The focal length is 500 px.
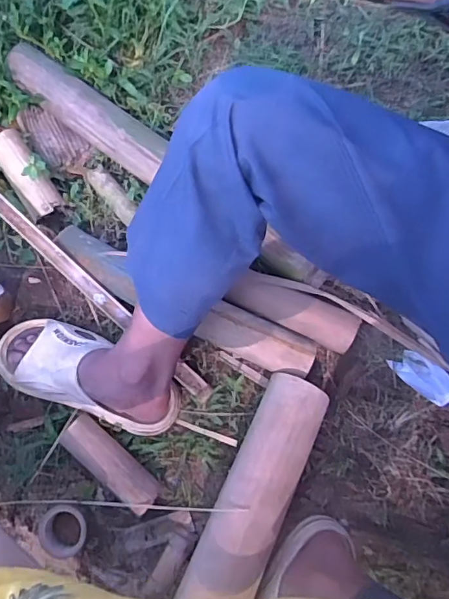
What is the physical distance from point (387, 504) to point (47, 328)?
543mm

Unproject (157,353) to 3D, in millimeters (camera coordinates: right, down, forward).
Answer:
(-84, 67, 626)

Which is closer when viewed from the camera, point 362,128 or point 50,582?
point 50,582

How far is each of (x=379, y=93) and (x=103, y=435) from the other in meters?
0.712

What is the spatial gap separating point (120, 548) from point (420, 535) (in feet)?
1.368

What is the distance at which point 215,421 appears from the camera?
0.748m

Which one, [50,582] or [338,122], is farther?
[338,122]

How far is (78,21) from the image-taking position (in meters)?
0.796

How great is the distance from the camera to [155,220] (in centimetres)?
54.8

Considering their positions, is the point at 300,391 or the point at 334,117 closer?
the point at 334,117

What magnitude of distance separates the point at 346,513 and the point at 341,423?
123 mm

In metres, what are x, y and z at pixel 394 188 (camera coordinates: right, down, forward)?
(0.157, -0.103, 0.470)

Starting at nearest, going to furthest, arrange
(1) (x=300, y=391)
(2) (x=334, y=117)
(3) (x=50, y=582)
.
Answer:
(3) (x=50, y=582) → (2) (x=334, y=117) → (1) (x=300, y=391)

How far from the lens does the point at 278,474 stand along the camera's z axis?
0.651 meters

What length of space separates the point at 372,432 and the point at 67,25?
0.802m

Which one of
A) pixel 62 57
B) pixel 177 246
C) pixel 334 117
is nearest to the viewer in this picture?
pixel 334 117

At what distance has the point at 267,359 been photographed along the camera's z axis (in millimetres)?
727

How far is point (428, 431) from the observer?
75.6 centimetres

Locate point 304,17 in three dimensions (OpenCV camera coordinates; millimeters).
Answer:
(142, -501, 883)

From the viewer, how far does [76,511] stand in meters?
0.677

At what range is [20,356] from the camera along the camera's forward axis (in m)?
0.690

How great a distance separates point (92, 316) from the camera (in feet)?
2.499

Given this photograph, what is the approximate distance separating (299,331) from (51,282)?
0.389 metres
